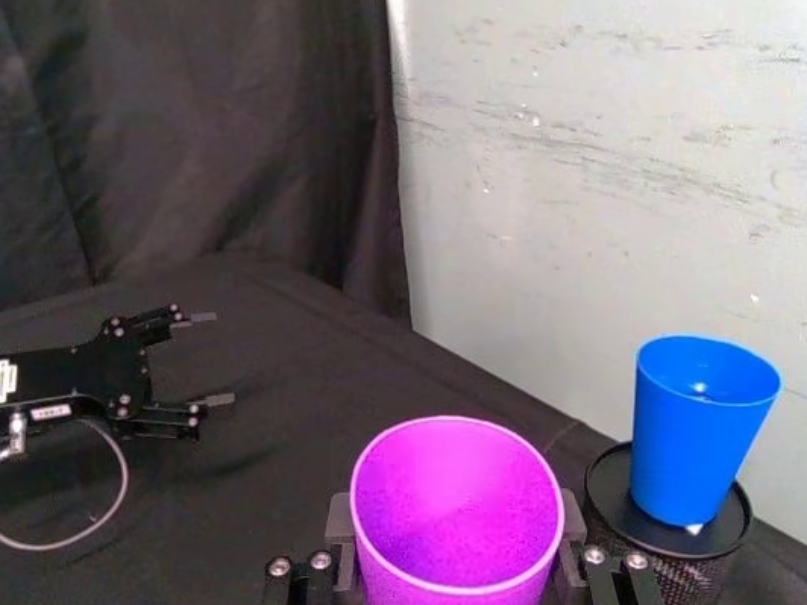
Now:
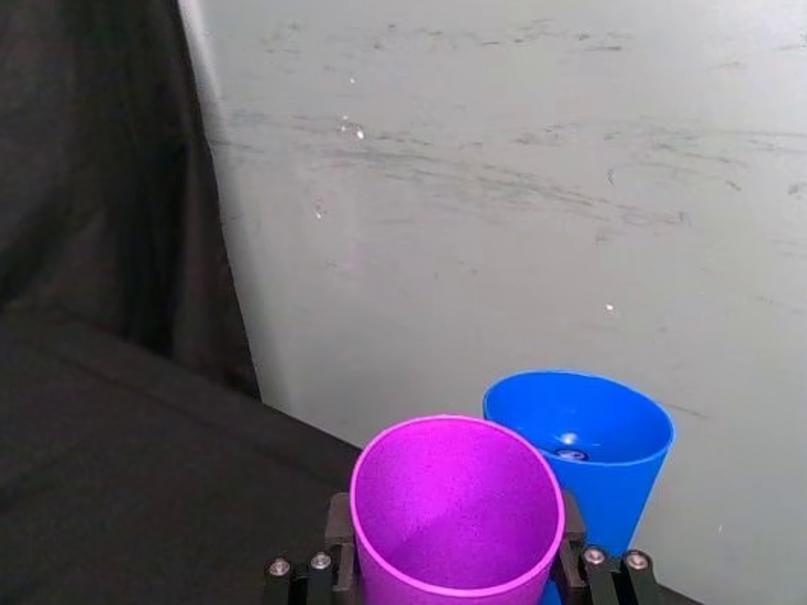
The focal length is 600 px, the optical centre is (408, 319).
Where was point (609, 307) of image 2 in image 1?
[753, 297]
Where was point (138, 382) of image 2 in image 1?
[336, 316]
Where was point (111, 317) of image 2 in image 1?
[302, 262]
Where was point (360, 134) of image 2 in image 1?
[535, 121]
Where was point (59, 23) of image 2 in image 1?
[294, 15]
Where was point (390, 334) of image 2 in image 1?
[538, 303]
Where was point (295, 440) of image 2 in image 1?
[464, 375]
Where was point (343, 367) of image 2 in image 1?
[489, 328]
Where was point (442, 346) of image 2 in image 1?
[586, 318]
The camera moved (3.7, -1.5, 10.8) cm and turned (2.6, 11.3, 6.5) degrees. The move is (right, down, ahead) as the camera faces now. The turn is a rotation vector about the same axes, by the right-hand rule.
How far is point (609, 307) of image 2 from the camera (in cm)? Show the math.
Match in image 1: (753, 297)
Lens distortion: small
With the camera's turn undone = (753, 297) rotated by (-2.6, -11.3, -6.5) degrees = (607, 296)
Disparity in y = 296 − 307 = -11 px
Pixels from centre = 296 − 319 = -23 px
Depth = (focal length × move down − pixels from centre × move ahead) / disparity = (600 × (-1.5) − (-23) × 10.8) / (-11) = (-900 − (-248.4)) / (-11) = -651.6 / (-11) = 59.2 cm
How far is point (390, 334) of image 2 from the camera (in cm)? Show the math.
Match in image 1: (538, 303)
Lens distortion: small
With the camera's turn undone = (538, 303) rotated by (-2.6, -11.3, -6.5) degrees = (417, 323)
Disparity in x = 417 − 390 = 27 px
Pixels from centre = 417 − 408 = 9 px
Depth = (focal length × move right − pixels from centre × move ahead) / disparity = (600 × 3.7 − 9 × 10.8) / 27 = (2220 − 97.2) / 27 = 2122.8 / 27 = 78.6 cm
